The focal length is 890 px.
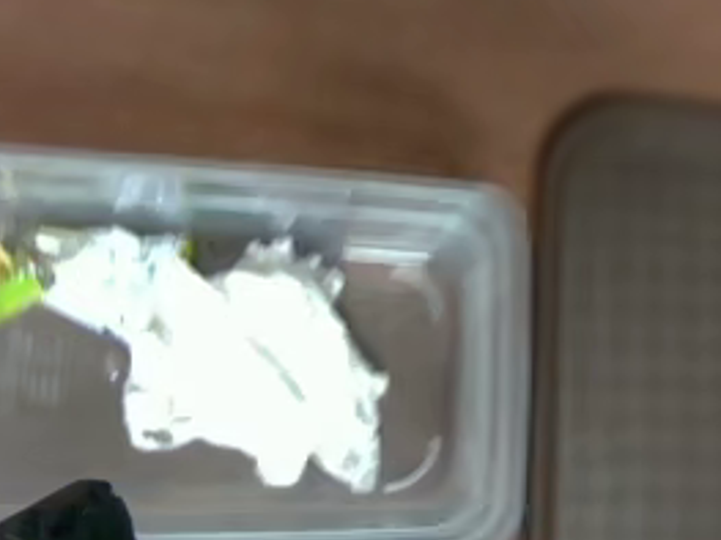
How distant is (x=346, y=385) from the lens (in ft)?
1.232

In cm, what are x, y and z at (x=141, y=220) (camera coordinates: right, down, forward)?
(-8.7, -2.1, 38.5)

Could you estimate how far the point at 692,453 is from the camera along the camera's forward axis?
412 millimetres

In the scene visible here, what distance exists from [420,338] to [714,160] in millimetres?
178

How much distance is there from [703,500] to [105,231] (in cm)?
29.3

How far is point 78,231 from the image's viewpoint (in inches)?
15.25

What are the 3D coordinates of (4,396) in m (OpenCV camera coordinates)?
(-0.145, 0.052, 0.410)

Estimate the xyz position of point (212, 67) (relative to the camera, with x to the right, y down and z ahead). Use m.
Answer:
(-0.068, -0.097, 0.440)

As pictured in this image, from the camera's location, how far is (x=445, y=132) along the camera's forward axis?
1.432ft

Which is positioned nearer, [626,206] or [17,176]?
[17,176]

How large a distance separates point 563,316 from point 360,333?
96 mm

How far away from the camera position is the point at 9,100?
43.4 cm

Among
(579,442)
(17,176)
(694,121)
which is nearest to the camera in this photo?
(17,176)

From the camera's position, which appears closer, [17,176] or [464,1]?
[17,176]

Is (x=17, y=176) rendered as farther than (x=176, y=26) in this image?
No

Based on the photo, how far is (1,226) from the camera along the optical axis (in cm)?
40.1

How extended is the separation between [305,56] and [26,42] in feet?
0.413

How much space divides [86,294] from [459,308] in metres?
0.158

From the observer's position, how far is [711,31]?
0.452 m

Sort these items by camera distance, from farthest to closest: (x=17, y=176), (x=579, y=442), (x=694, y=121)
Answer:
(x=694, y=121)
(x=579, y=442)
(x=17, y=176)

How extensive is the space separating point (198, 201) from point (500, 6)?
195mm

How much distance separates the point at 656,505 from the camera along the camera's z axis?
0.407 metres

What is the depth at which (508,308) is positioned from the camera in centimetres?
32.7
